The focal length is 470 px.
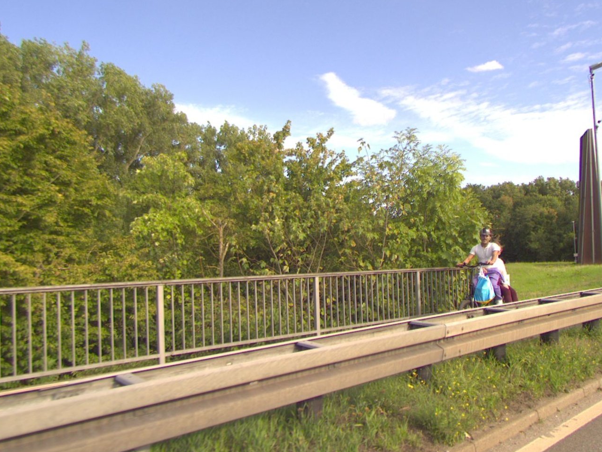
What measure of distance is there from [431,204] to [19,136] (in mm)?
8143

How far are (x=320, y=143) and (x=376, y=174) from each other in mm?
4389

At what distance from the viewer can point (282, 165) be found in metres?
13.8

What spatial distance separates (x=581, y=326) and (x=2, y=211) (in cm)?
1043

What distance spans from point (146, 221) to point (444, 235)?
7625 mm

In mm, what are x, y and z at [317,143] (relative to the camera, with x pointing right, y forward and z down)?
(509, 14632, -2456)

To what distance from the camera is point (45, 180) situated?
1173 cm

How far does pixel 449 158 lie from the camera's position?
9525 mm

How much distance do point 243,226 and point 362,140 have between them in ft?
16.0

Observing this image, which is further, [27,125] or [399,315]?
[27,125]

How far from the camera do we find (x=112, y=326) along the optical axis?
12.3 metres

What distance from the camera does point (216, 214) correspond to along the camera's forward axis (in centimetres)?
1454

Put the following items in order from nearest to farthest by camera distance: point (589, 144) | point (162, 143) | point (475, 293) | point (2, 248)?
point (475, 293)
point (2, 248)
point (589, 144)
point (162, 143)

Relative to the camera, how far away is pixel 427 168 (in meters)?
9.25

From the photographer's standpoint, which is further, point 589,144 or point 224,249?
point 589,144

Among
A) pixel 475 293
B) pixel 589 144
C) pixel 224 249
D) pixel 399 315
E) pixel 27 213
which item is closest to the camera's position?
pixel 475 293

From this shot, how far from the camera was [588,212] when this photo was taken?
42.9 m

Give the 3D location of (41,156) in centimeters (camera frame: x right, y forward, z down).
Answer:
(-612, 1103, -159)

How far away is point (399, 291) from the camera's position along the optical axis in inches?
363

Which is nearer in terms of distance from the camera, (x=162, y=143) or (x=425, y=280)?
(x=425, y=280)

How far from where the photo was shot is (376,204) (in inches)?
383

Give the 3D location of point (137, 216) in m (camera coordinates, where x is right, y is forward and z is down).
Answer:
(-4.32, 12.33, -0.23)

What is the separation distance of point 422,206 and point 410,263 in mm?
1321
